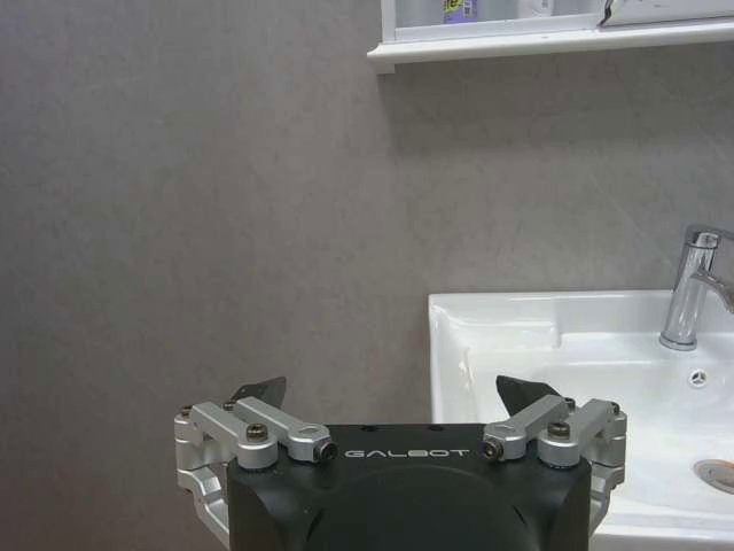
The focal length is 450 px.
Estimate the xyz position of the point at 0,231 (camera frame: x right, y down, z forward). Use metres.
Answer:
(-0.705, -0.094, 0.857)

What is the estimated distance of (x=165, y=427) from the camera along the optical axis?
941 millimetres

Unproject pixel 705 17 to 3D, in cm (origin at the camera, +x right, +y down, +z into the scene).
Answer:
(40.6, -31.6, 54.1)

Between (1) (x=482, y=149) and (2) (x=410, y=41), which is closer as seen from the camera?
(2) (x=410, y=41)

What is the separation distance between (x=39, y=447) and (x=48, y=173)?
0.617 meters

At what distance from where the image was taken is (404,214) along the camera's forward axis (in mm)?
764

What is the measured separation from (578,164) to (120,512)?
120.7cm

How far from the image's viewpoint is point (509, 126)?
2.307 ft

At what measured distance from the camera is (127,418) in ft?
3.130

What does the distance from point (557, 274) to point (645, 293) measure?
5.63 inches

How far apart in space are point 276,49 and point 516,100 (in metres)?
0.382

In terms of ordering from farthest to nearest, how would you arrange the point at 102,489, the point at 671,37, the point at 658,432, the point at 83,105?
the point at 102,489, the point at 83,105, the point at 658,432, the point at 671,37

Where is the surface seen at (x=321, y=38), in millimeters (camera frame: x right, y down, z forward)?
(-73, -375, 697)

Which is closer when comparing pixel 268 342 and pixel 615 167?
pixel 615 167

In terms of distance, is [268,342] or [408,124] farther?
[268,342]

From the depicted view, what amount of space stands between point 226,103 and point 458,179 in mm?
401

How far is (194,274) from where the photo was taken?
0.840 meters

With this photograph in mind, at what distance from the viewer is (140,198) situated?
31.77 inches

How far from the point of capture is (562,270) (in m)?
0.763

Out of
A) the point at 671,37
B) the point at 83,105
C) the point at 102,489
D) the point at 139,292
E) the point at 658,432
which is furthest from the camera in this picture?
the point at 102,489

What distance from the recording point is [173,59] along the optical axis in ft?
2.400

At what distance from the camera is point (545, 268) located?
2.510ft

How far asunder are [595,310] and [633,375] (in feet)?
0.401
